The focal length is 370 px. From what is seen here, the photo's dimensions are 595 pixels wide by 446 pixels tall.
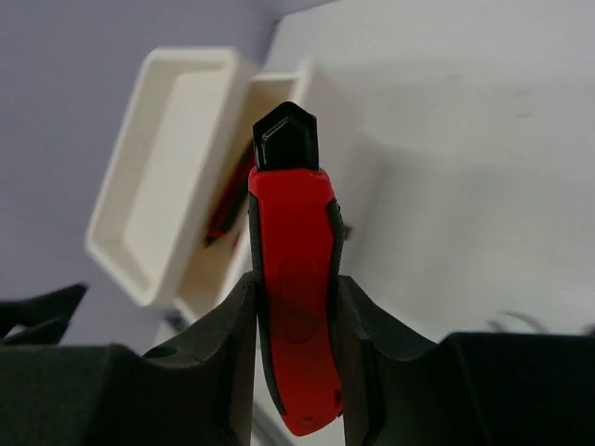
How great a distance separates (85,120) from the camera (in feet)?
2.18

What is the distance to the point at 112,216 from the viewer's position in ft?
1.58

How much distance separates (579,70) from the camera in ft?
1.19

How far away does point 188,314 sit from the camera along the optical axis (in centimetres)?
35.3

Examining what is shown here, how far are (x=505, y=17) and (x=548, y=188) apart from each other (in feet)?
0.73

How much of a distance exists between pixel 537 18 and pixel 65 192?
0.77 metres

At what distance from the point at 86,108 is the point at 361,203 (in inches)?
20.85

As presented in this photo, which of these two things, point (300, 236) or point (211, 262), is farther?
point (211, 262)

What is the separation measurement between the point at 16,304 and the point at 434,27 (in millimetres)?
644

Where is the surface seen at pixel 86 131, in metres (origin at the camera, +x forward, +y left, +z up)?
(0.670, 0.398, 0.174)

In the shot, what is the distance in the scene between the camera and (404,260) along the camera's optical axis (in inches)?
17.74

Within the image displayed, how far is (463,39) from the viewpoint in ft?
1.52

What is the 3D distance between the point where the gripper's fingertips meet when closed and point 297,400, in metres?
0.05

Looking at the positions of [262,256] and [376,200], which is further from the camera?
[376,200]

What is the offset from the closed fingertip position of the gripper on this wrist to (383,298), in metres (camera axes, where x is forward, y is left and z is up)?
(0.311, -0.104, -0.069)

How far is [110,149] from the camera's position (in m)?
0.70

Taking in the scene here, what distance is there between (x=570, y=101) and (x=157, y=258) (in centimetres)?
45.6

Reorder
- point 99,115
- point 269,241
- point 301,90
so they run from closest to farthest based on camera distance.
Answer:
point 269,241 < point 301,90 < point 99,115

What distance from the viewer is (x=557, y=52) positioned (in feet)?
1.25

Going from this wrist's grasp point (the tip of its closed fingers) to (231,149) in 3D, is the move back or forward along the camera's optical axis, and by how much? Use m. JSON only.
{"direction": "forward", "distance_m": 0.255}

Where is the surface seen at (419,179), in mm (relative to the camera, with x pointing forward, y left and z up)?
(462, -149, 58)

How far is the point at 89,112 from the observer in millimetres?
666

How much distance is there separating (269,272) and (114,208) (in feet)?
1.40

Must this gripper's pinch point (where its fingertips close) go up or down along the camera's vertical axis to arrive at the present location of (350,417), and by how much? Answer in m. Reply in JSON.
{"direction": "down", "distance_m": 0.035}

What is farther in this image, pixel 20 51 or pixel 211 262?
pixel 20 51

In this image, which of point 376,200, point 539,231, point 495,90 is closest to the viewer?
point 539,231

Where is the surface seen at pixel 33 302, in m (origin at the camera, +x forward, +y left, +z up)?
(0.435, 0.324, -0.093)
